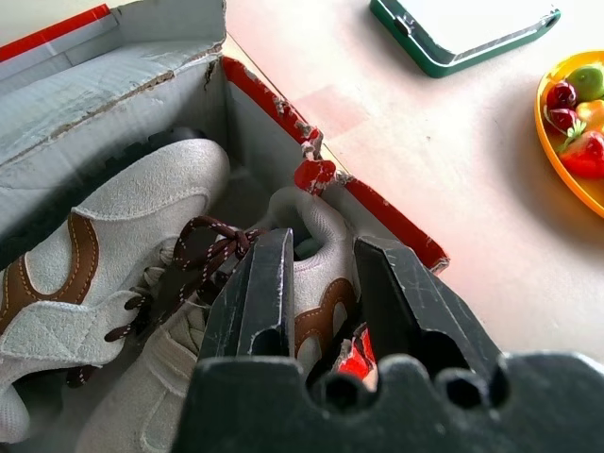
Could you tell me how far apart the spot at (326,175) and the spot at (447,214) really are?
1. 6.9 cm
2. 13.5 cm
2
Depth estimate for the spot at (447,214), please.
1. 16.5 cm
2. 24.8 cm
2
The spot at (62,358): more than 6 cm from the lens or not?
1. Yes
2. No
1
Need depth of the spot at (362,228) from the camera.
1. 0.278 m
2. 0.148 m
2
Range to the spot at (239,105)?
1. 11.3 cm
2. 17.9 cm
2
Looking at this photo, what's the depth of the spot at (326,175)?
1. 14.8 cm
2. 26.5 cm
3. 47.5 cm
1
